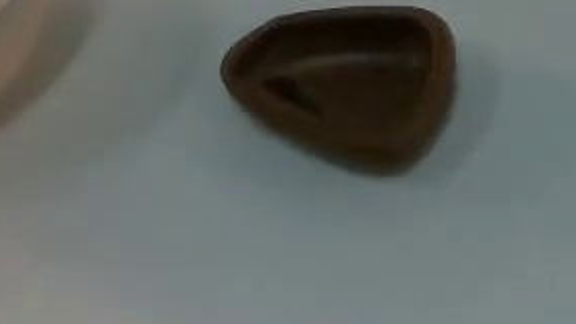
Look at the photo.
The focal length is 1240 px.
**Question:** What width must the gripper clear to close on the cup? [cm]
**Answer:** Width-wise, the cup comes in at 9.1 cm.

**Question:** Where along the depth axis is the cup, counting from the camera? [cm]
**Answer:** Looking through the camera, the cup is about 49.7 cm away.

